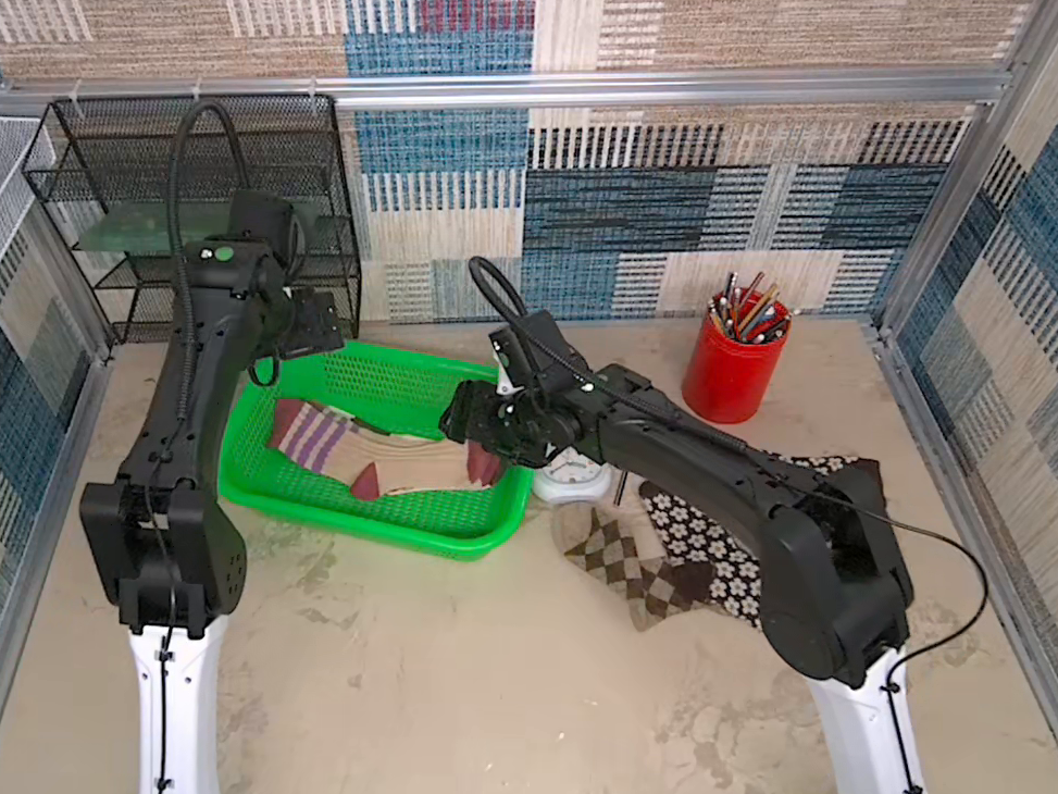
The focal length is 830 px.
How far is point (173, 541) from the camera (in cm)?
57.9
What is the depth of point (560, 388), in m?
0.759
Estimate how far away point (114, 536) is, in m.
0.584
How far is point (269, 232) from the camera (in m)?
0.764
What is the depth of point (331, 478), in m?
1.055
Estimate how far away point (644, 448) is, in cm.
66.3
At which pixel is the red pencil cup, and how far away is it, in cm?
(732, 362), 103.6 cm
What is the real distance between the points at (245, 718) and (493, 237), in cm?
69.1
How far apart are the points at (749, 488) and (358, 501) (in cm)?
55.4
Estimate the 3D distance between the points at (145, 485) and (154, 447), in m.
0.030
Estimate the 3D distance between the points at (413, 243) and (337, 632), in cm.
53.9
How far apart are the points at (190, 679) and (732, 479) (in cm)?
43.3
